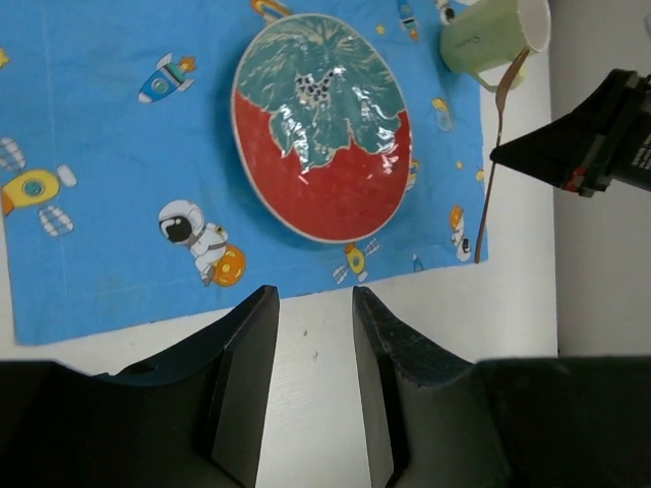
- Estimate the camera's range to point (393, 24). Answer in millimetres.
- 461 mm
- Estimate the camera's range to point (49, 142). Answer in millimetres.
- 261 mm
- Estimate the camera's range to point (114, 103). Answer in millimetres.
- 284 mm
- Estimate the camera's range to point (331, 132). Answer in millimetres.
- 395 mm
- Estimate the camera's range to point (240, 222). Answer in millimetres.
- 346 mm
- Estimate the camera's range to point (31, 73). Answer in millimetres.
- 255 mm
